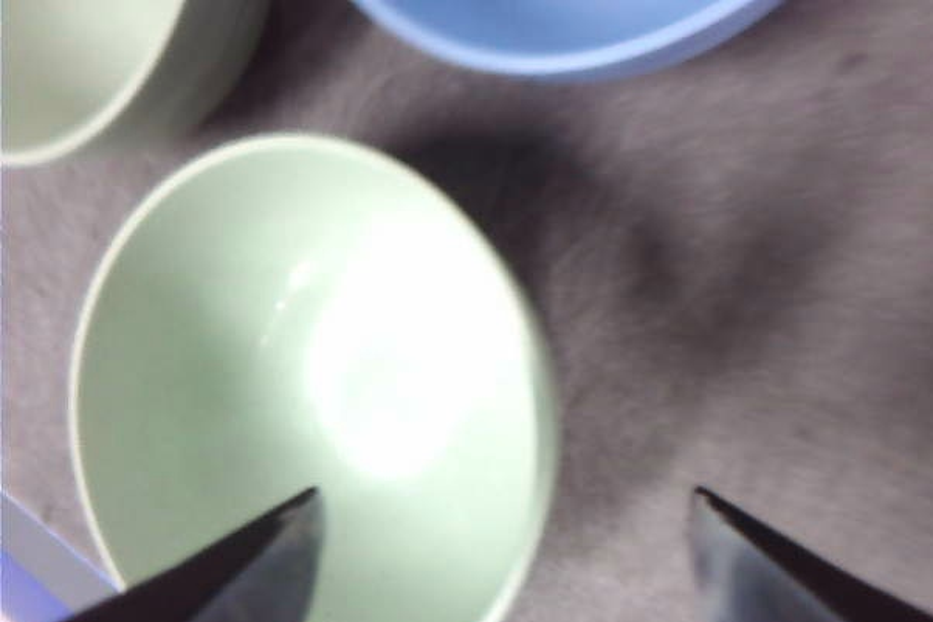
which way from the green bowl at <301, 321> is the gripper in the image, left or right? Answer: right
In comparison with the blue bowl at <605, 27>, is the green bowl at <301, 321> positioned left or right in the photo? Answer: left
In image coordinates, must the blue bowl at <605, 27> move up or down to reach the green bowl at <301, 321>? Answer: down
